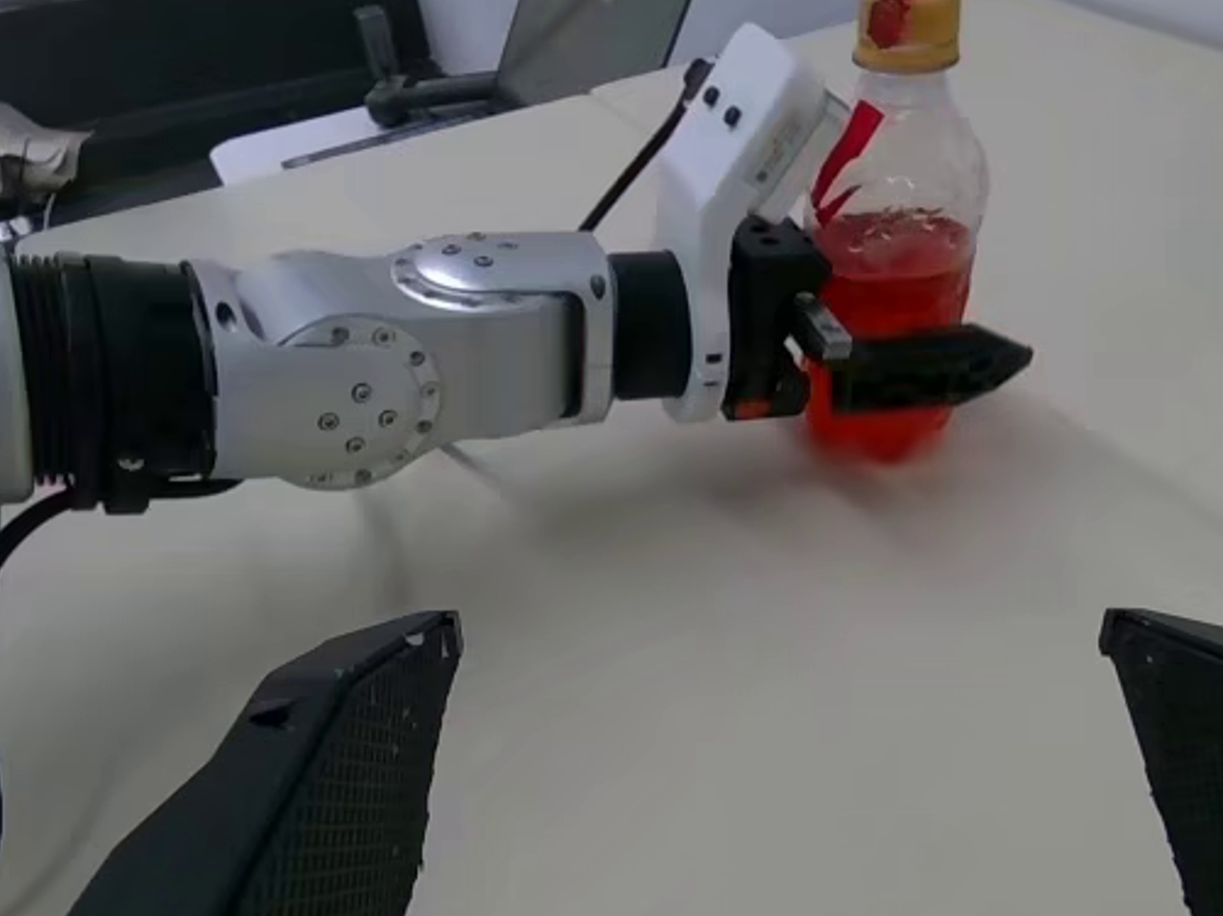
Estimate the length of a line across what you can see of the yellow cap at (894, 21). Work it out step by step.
True span ≈ 2.8 cm
Edge pixels: (860, 21), (958, 21)
Apparent span = 958 - 860 = 98 px
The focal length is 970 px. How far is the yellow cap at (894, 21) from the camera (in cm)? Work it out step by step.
Depth = focal length * true span / apparent span = 970 * 2.8 / 98 = 27.7 cm
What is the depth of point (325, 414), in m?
0.260
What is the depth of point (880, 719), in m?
0.278
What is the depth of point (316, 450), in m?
0.263
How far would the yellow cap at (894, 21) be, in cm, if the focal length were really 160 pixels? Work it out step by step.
Depth = focal length * true span / apparent span = 160 * 2.8 / 98 = 4.6 cm
